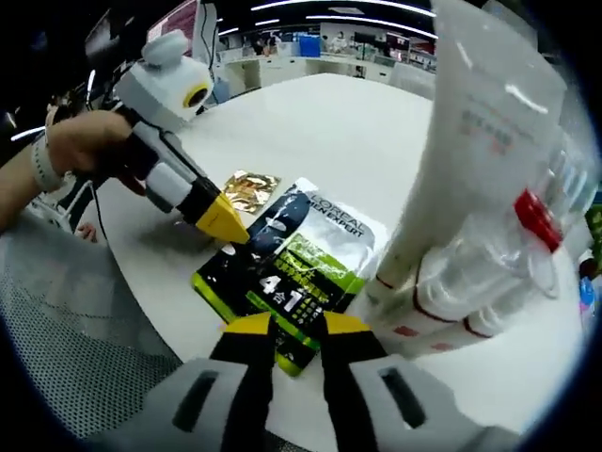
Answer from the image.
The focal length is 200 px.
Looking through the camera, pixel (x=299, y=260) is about 16.3 centimeters away.
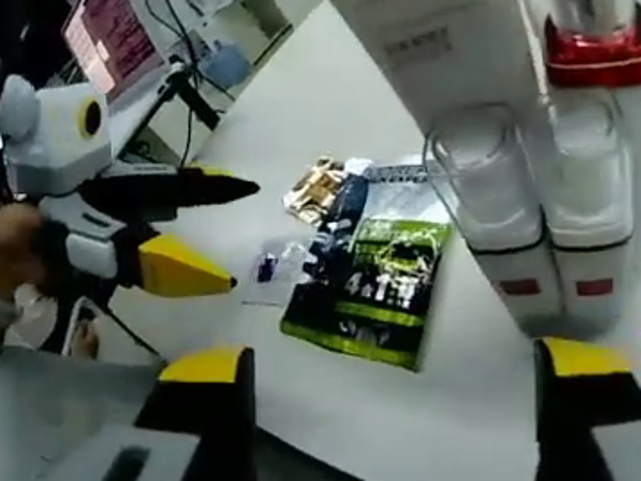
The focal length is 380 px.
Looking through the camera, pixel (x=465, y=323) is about 19.0 centimeters away.
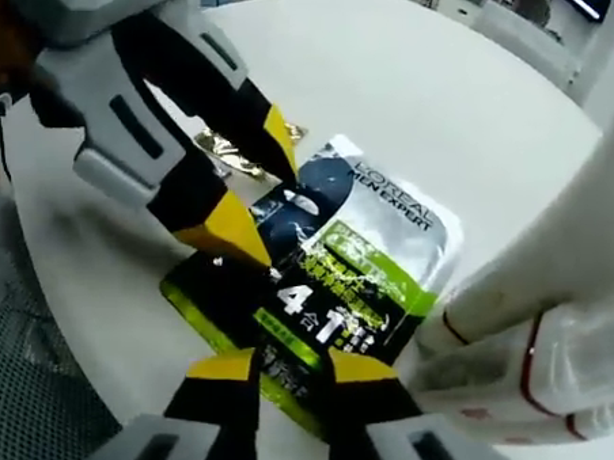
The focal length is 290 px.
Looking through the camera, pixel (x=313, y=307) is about 13.4 centimeters away.
